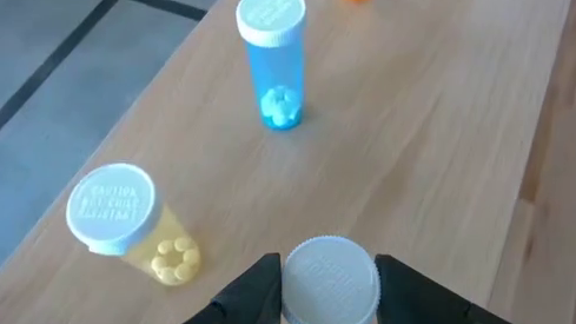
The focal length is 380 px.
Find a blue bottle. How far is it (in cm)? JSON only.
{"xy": [275, 60], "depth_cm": 15.3}
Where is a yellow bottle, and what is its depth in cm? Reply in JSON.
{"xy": [130, 223], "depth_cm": 10.9}
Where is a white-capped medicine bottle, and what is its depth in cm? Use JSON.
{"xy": [329, 290], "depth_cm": 9.4}
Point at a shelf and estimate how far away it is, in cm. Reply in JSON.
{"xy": [426, 133], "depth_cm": 18.9}
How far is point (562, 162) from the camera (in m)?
0.343
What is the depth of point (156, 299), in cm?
16.2
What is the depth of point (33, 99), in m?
1.476
